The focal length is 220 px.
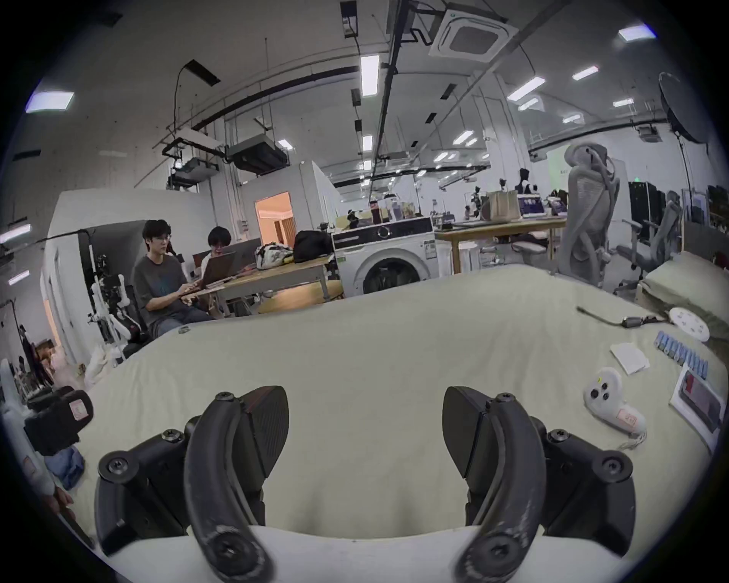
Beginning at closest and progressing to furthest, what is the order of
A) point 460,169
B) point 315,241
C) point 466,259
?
point 315,241 < point 466,259 < point 460,169

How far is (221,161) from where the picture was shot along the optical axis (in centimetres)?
442.1

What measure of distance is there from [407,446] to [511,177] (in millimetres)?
6744

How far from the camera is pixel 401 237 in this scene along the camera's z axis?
1.185m

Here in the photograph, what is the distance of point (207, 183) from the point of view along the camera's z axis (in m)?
4.528

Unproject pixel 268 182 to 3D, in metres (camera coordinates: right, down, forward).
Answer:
(-2.768, -3.144, 5.367)

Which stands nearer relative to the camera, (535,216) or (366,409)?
(366,409)

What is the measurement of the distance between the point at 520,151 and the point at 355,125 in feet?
17.354

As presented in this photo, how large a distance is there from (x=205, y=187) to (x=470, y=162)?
8628 mm

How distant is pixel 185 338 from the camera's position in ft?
2.543

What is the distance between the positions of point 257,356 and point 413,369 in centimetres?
42.9

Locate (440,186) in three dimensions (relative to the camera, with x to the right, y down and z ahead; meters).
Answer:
(2.801, -3.872, 7.082)

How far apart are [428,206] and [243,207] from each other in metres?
6.150

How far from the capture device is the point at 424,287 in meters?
0.872

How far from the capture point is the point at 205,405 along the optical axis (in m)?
0.349

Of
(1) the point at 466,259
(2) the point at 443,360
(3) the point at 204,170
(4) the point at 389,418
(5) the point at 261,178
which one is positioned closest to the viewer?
(4) the point at 389,418

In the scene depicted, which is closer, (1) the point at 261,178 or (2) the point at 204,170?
(2) the point at 204,170

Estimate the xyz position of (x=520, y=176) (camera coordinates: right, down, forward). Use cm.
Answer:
(287.6, -212.7, 295.5)

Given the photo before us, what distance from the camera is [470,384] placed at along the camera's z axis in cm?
31.3

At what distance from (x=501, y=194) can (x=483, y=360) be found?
1321mm

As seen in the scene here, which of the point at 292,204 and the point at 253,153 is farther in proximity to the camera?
the point at 292,204

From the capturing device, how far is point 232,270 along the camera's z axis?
1.257 metres

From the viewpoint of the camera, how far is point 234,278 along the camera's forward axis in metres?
1.148
